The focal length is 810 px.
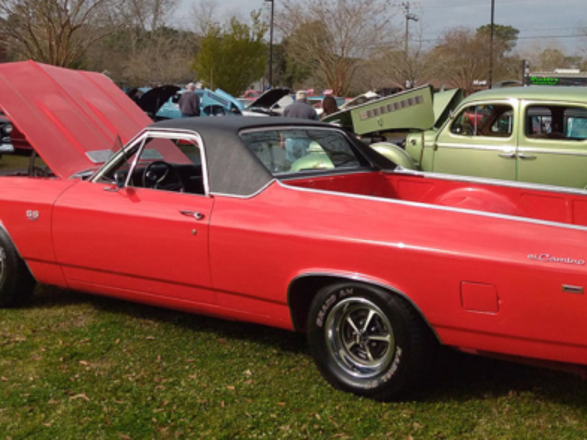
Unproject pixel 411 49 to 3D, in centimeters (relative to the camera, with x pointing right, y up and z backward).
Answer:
(641, 925, -4394)

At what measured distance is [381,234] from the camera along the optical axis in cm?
430

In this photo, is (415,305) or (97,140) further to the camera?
(97,140)

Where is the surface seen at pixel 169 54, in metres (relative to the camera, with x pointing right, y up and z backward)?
(-7.20, 9.62, -46.85)

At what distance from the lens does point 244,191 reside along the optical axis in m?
4.93

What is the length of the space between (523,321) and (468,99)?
18.0ft

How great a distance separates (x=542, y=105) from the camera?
27.9 ft

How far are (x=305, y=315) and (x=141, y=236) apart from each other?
3.98 feet

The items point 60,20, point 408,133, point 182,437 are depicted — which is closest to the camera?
point 182,437

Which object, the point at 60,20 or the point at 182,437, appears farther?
the point at 60,20

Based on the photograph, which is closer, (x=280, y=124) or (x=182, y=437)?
(x=182, y=437)

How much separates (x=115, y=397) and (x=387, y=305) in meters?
1.60

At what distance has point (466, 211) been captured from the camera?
4.24 metres

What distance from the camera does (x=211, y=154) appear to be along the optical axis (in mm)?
5159

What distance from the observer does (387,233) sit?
4288 mm

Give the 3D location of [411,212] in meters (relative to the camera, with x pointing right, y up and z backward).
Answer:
(0.63, 0.04, -4.34)

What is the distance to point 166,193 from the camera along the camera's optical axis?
206 inches

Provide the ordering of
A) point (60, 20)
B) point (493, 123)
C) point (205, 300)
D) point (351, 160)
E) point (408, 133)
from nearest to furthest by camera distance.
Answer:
1. point (205, 300)
2. point (351, 160)
3. point (493, 123)
4. point (408, 133)
5. point (60, 20)

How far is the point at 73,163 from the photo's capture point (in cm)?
623

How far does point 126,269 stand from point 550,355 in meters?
2.75

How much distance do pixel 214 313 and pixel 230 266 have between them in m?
0.42

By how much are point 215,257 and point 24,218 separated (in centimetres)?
171

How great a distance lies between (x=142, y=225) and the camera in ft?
17.0
